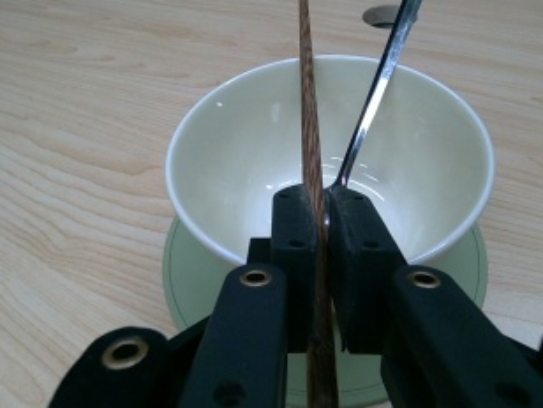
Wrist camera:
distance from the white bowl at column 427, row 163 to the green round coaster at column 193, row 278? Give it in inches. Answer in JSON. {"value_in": 4.8}
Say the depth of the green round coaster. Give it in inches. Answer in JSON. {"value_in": 7.4}
